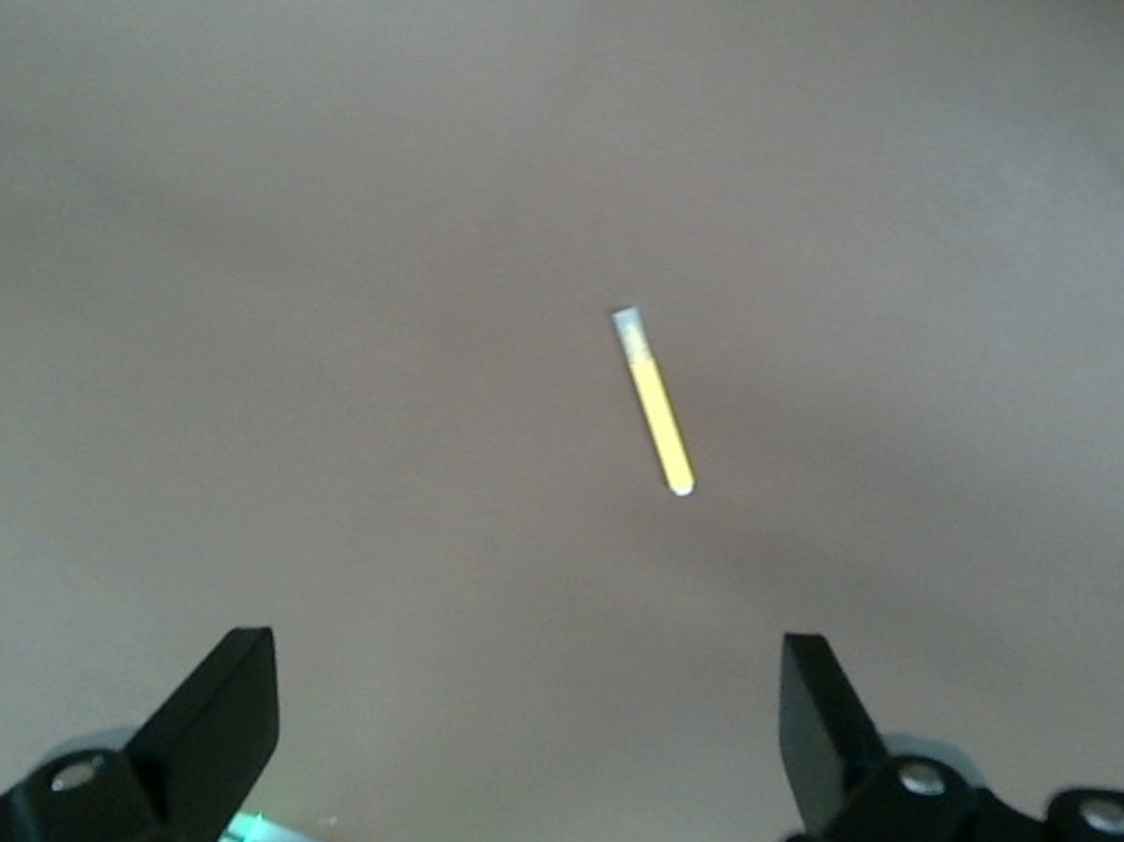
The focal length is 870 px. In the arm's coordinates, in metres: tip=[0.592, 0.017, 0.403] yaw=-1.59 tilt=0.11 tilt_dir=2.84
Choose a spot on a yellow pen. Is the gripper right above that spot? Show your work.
Yellow pen: at (626, 320)
Where the gripper would land: (591, 293)
Gap right in the image ≈ 0.022 m
Gap up in the image ≈ -0.018 m
Image right, in the arm's axes = (cos(yaw), sin(yaw)) = (cos(-1.59), sin(-1.59)) = (-0.019, -1.000)
Image up, in the arm's axes = (-sin(yaw), cos(yaw)) = (1.000, -0.019)
Move = gap right · image right + gap up · image up = 0.022 · (-0.019, -1.000) + (-0.018) · (1.000, -0.019) = (-0.018, -0.022) m
Goal = tip + move = (0.592, 0.017) + (-0.018, -0.022) = (0.574, -0.005) m
Distance to move = √((-0.018)² + (-0.022)²) = 0.028 m
Lined up (within 0.02 m)? 0.028 ≥ 0.02, so no
